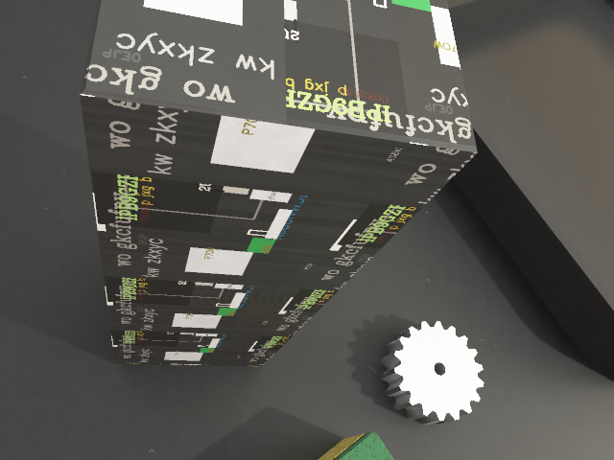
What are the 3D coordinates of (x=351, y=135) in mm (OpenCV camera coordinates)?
(8, -17, 97)

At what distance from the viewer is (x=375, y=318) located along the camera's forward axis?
0.30 m

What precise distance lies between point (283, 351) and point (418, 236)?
115 millimetres

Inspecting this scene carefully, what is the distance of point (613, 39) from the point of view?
48.6cm

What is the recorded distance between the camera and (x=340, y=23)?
4.21 inches

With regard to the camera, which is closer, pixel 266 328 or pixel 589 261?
pixel 266 328

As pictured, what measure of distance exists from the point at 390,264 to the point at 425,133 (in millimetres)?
228

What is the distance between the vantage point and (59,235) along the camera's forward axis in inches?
10.85

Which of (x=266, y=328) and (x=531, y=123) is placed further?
(x=531, y=123)

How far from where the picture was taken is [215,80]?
0.09m

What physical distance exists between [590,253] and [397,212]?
0.30 meters

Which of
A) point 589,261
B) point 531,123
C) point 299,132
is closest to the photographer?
point 299,132

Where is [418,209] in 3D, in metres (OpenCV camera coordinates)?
(0.026, -0.005, 0.124)

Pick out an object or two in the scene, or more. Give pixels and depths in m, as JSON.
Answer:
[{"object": "box", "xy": [258, 160], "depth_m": 0.103}]

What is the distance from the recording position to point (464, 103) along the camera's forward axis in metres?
0.11

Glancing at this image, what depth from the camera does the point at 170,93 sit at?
8.9cm

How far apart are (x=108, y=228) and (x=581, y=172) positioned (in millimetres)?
372

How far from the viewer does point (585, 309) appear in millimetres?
319
